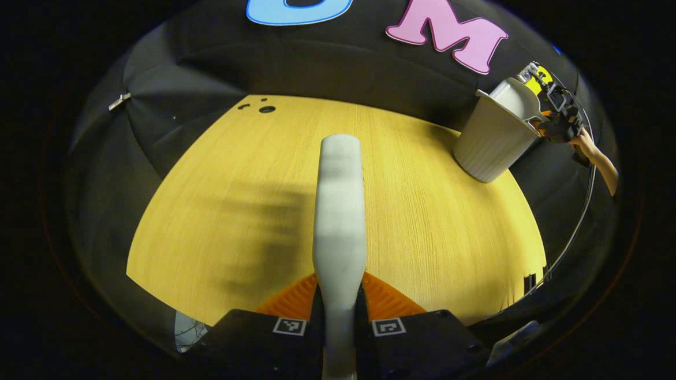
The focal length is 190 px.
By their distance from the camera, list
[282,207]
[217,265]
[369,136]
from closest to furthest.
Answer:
1. [217,265]
2. [282,207]
3. [369,136]

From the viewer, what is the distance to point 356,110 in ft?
1.886

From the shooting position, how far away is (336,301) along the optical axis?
0.097 metres

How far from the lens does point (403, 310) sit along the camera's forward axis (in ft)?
0.264

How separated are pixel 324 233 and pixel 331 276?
0.032 metres

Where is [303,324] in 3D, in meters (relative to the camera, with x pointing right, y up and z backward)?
(-0.016, -0.073, -0.065)

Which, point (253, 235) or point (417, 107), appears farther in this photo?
point (417, 107)

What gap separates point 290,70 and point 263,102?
0.531 ft

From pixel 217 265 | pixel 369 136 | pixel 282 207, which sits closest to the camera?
pixel 217 265

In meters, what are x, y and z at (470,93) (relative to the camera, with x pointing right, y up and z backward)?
(0.470, 0.390, -0.441)

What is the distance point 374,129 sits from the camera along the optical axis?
511 millimetres

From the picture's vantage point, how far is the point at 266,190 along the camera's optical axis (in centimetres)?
32.6

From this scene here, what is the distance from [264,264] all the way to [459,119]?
79.7 centimetres

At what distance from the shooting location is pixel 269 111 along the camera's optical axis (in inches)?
20.08

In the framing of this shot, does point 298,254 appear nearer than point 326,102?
Yes

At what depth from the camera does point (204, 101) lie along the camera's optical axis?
0.493 m

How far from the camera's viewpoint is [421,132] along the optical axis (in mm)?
549

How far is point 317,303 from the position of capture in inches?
3.67

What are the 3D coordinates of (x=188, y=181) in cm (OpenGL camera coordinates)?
(-32.9, 2.1, -30.9)

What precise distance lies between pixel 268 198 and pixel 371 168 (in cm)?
22.9

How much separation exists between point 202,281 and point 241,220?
141mm

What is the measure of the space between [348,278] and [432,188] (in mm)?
360

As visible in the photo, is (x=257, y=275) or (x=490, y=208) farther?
(x=490, y=208)
